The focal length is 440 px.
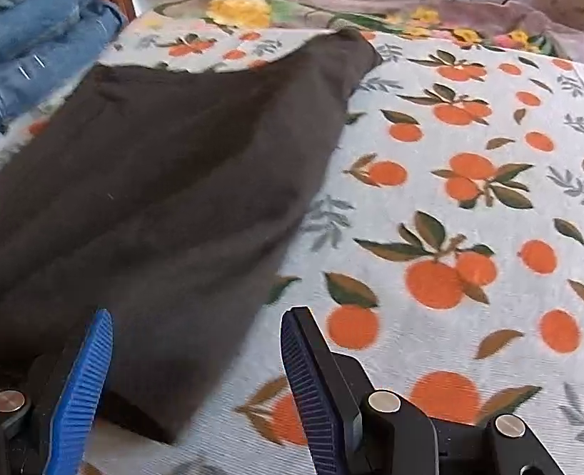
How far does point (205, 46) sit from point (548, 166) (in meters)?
0.311

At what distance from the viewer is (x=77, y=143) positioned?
25.6 cm

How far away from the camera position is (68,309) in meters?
0.155

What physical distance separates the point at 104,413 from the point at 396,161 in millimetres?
194

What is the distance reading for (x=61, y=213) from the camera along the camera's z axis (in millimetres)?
209

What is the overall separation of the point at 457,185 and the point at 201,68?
9.17 inches

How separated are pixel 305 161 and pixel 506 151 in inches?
5.16

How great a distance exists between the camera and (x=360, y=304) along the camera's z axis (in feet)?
0.588

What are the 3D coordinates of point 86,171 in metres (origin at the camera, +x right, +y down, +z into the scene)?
(-0.119, -0.039, 0.235)

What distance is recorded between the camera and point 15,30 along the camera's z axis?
0.302 meters

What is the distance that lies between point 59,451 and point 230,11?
1271mm

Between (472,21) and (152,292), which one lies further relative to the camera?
(472,21)

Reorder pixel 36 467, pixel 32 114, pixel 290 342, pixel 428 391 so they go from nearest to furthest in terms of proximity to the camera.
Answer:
pixel 36 467 < pixel 290 342 < pixel 428 391 < pixel 32 114

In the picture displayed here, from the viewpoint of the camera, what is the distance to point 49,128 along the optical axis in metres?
0.269

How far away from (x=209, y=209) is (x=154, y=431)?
0.314ft

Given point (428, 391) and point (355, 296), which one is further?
point (355, 296)

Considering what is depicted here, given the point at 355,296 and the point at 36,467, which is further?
the point at 355,296

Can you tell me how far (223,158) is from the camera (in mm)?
209

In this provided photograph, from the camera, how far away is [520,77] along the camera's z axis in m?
0.308

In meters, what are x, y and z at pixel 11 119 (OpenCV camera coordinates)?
(-0.238, -0.101, 0.312)

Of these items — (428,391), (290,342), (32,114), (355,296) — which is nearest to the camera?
(290,342)

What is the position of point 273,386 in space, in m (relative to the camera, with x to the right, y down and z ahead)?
(-0.005, 0.055, 0.156)

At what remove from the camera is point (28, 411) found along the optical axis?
0.226 ft
